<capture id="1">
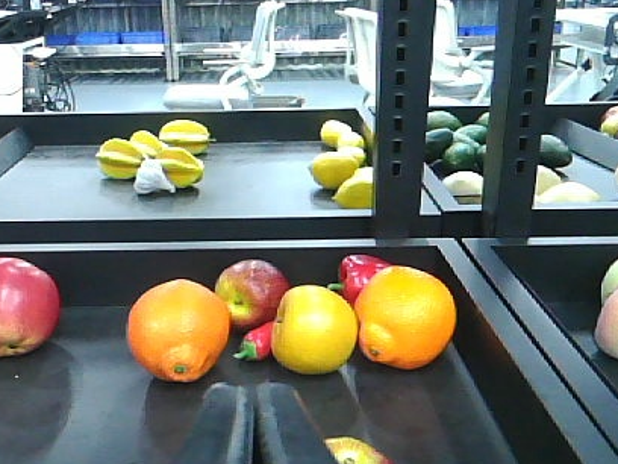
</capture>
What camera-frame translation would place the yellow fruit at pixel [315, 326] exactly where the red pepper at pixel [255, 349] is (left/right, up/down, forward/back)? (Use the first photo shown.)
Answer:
5.5 cm left, 2.7 cm down and 5.0 cm forward.
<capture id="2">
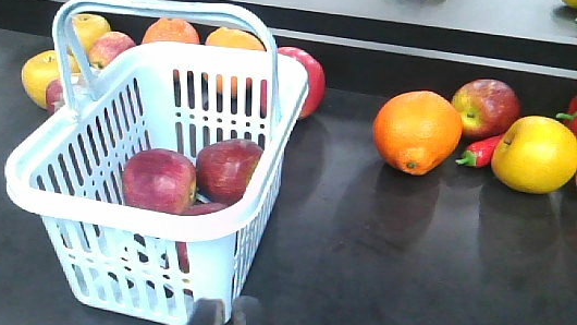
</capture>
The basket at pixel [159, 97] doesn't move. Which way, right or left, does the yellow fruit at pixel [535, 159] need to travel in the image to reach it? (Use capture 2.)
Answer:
Left.
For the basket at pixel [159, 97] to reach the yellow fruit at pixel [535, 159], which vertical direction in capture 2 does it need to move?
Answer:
Down.
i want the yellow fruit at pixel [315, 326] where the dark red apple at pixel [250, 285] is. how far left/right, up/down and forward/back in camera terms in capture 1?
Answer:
5.9 cm left, 3.4 cm up and 8.4 cm forward.
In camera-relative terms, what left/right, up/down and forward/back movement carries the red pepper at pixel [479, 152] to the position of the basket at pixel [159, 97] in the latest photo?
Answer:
37.0 cm left, 5.7 cm up and 3.6 cm back.
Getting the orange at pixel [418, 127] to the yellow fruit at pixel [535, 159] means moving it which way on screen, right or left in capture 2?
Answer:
Right.
